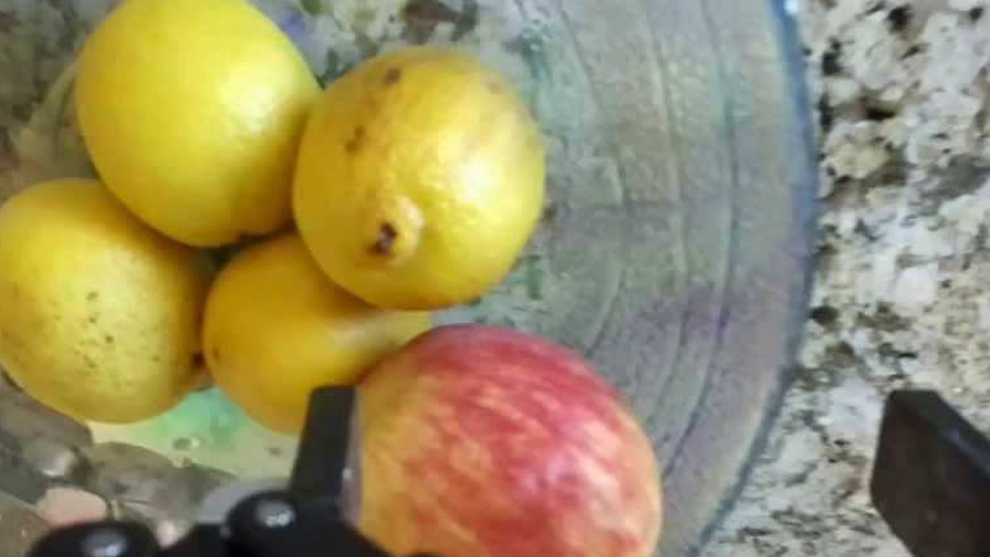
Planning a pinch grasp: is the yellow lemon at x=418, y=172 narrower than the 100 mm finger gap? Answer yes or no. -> yes
